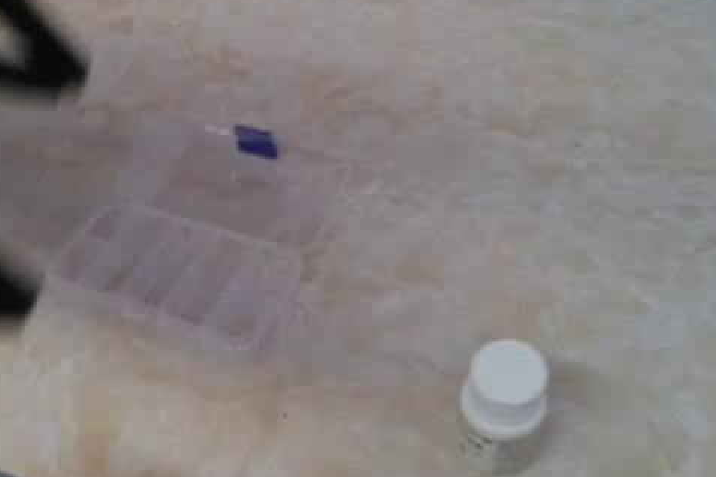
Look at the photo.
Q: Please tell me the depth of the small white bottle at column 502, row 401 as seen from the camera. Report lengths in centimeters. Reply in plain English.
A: In camera coordinates, the small white bottle at column 502, row 401 has a depth of 26.4 cm.
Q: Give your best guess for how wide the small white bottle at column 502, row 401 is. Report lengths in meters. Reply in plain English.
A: The real-world width of the small white bottle at column 502, row 401 is close to 0.032 m.
